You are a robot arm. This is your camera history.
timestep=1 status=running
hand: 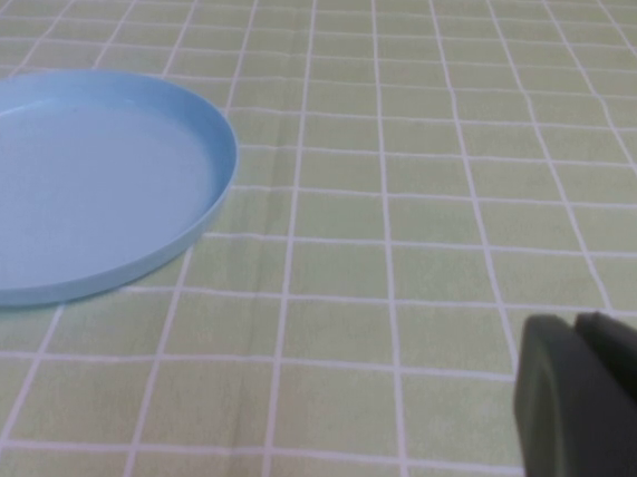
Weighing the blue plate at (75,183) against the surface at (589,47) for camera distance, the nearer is the blue plate at (75,183).
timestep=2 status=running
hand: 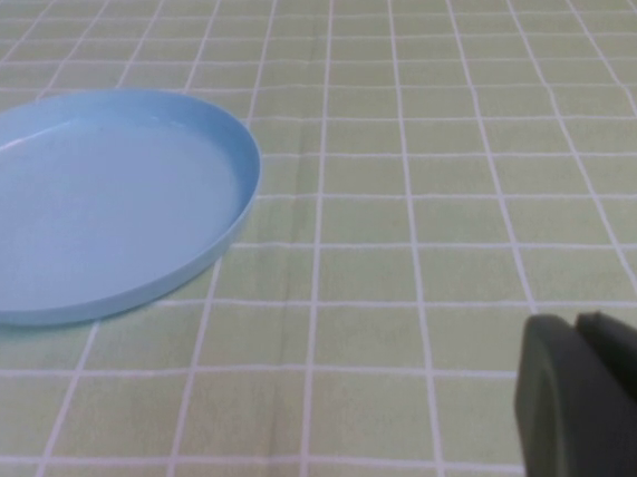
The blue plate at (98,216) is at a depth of 36.8cm.
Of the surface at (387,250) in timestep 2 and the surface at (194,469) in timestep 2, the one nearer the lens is the surface at (194,469) in timestep 2.
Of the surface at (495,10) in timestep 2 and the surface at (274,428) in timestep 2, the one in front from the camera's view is the surface at (274,428) in timestep 2.
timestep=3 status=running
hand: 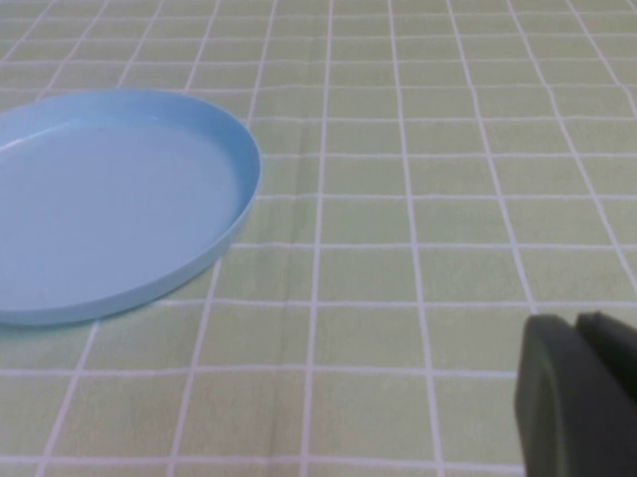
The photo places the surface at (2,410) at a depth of 27.9cm.
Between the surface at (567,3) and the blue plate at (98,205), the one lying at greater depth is the surface at (567,3).
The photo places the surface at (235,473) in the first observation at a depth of 25.0cm.
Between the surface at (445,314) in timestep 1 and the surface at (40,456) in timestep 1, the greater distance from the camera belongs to the surface at (445,314) in timestep 1.
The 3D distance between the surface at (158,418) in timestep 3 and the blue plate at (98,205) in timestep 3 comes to 14.7cm.
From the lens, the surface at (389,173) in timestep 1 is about 39.6cm away.
